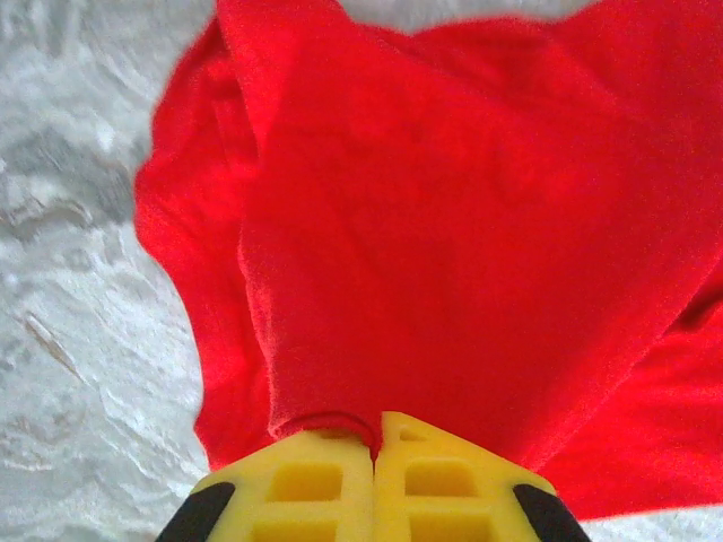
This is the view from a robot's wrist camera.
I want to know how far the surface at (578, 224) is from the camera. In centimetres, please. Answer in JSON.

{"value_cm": 21.4}

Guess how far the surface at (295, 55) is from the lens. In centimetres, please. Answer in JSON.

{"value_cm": 21.3}

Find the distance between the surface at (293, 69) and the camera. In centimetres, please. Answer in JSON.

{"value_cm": 21.5}

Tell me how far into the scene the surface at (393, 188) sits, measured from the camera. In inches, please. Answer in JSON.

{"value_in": 8.8}

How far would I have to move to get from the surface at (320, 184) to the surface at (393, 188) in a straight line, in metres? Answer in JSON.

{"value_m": 0.037}

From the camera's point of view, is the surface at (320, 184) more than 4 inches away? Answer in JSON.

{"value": true}

